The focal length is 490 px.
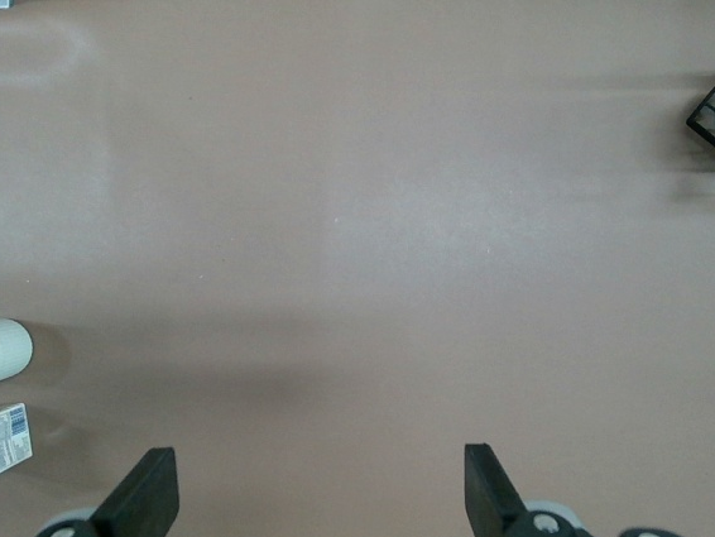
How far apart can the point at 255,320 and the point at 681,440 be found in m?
0.556

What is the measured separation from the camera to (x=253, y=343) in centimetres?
62.0

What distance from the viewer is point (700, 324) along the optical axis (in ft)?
1.977

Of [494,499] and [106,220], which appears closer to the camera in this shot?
[494,499]

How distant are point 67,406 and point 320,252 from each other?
388 mm

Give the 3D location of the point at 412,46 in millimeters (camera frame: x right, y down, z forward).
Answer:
(68, -274, 604)

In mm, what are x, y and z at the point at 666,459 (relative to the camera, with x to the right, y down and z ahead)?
(389, 240, 608)

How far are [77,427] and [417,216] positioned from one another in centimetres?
51.8

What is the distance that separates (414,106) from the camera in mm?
606

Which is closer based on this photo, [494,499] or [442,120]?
[494,499]

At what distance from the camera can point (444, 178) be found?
608 millimetres

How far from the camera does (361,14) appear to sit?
60.5 centimetres

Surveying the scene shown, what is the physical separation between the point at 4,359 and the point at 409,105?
1.900 feet

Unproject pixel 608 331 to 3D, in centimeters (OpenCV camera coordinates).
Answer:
(31.3, 7.9, 60.6)

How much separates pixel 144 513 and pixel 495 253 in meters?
0.541

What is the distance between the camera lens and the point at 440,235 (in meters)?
0.610

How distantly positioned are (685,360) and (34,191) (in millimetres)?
852

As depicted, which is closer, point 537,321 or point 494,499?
point 494,499

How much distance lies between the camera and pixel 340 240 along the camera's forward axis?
613 millimetres

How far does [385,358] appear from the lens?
615 mm

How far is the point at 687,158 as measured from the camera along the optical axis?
23.54 inches
